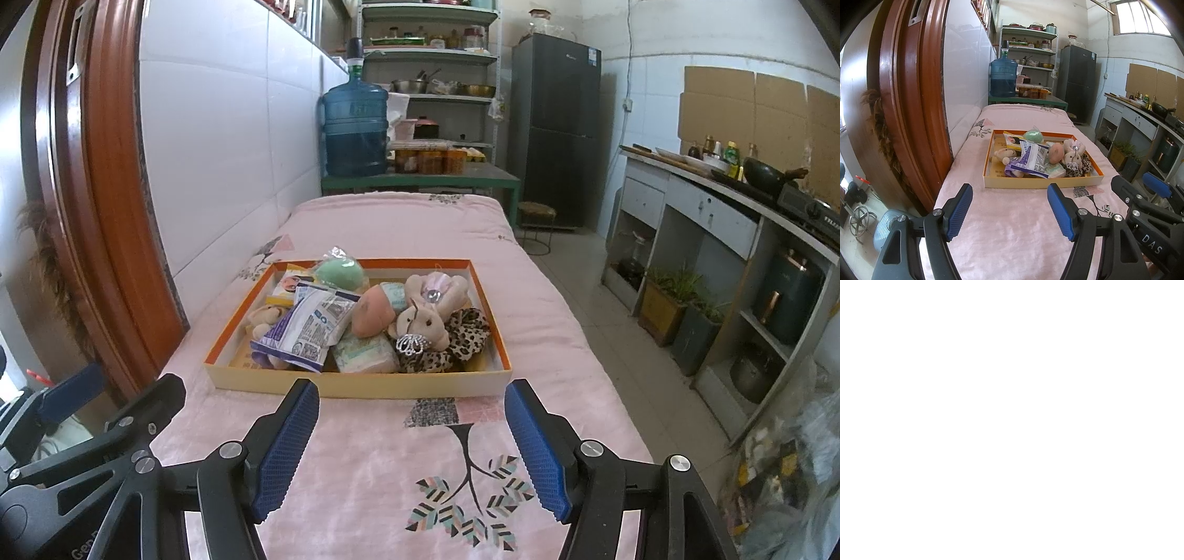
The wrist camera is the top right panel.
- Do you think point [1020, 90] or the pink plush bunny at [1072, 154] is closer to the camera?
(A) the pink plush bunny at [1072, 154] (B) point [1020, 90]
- (A) the pink plush bunny at [1072, 154]
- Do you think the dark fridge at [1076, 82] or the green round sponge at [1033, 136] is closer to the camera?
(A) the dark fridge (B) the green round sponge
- (B) the green round sponge
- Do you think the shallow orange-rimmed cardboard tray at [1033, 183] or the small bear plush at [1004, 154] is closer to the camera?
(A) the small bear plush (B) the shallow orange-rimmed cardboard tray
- (B) the shallow orange-rimmed cardboard tray
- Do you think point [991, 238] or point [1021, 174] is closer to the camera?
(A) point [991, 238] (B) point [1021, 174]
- (A) point [991, 238]
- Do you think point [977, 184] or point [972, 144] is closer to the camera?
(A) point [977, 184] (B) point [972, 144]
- (A) point [977, 184]
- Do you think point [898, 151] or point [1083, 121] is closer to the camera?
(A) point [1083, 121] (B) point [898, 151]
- (B) point [898, 151]
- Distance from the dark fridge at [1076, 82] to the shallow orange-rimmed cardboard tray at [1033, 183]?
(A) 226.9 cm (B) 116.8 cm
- (A) 226.9 cm
